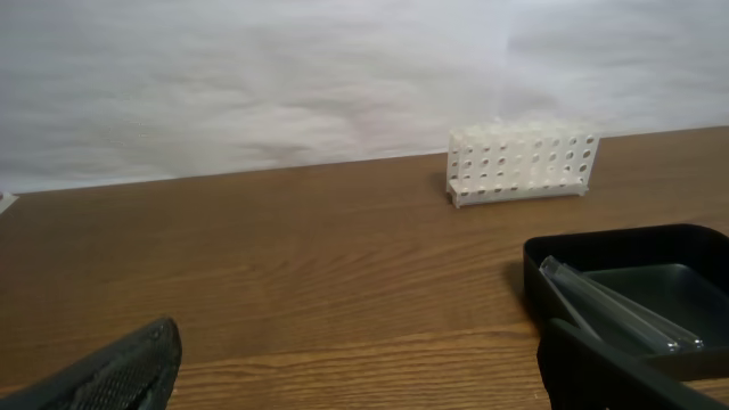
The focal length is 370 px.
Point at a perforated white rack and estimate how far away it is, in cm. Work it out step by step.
Pixel: (515, 161)
Endpoints: (448, 167), (594, 154)
Span in the image = √((594 - 448)² + (167 - 154)²) = 147 px
Real span ≈ 18.4 cm
Depth = focal length · real span / span in the image = 370 · 18.4 / 147 = 46.3 cm
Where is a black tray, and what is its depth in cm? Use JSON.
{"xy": [662, 263], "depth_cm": 36.3}
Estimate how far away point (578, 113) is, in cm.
63.1
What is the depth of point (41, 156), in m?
0.588
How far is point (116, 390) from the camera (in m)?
0.076
